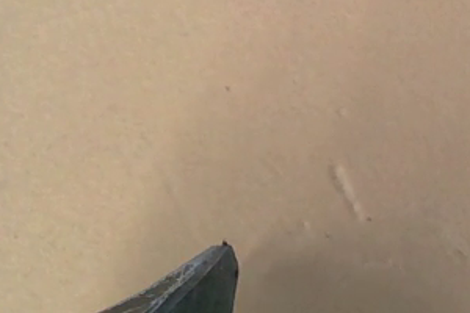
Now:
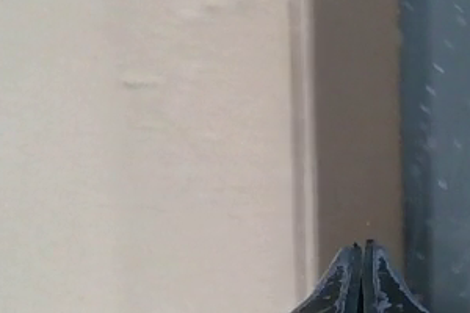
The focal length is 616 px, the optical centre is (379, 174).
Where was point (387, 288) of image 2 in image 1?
on the gripper
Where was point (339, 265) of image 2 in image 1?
on the gripper
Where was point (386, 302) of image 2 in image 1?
on the gripper
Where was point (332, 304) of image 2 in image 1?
on the gripper
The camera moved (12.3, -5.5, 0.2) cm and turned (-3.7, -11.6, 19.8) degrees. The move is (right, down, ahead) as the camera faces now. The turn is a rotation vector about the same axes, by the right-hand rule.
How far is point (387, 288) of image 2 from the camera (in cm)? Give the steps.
In image 1: it moves with the camera, so can't triangulate
Depth ≈ 11.3 cm
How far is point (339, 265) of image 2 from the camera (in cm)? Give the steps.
In image 1: it moves with the camera, so can't triangulate
Depth ≈ 12.8 cm
